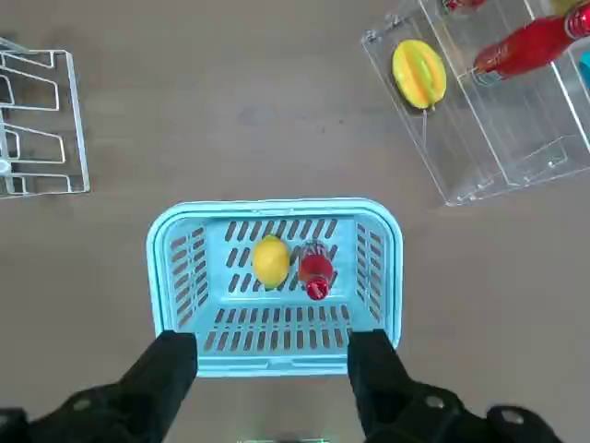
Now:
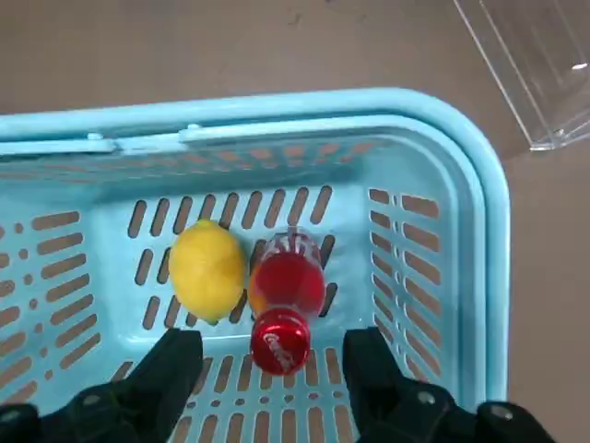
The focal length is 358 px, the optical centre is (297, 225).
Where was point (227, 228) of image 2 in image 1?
[279, 238]
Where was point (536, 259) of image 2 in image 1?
[447, 263]
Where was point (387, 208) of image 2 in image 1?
[364, 235]
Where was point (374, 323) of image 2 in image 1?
[356, 292]
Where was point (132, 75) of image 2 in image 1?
[234, 155]
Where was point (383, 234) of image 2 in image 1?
[362, 247]
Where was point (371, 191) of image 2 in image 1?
[358, 224]
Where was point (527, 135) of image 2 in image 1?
[444, 197]
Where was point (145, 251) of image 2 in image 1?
[233, 249]
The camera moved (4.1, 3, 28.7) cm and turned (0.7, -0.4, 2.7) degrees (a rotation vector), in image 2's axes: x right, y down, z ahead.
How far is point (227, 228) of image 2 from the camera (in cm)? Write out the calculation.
In image 1: (279, 238)
Lens distortion: small
Corrected for the turn = (279, 238) rotated by (-0.7, 0.4, -2.7) degrees = (282, 243)
Disparity in x = 282 − 227 = 55 px
Pixels from centre = 282 − 297 = -15 px
Depth = (focal length × move right − pixels from centre × move ahead) / disparity = (358 × 4.1 − (-15) × 28.7) / 55 = (1467.8 − (-430.5)) / 55 = 1898.3 / 55 = 34.5 cm
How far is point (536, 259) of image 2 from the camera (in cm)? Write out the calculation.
In image 1: (447, 263)
Lens distortion: small
Corrected for the turn = (447, 263) rotated by (-0.7, 0.4, -2.7) degrees = (452, 260)
Disparity in x = 452 − 536 = -84 px
Pixels from centre = 452 − 297 = 155 px
Depth = (focal length × move right − pixels from centre × move ahead) / disparity = (358 × 4.1 − 155 × 28.7) / (-84) = (1467.8 − 4448.5) / (-84) = -2980.7 / (-84) = 35.5 cm
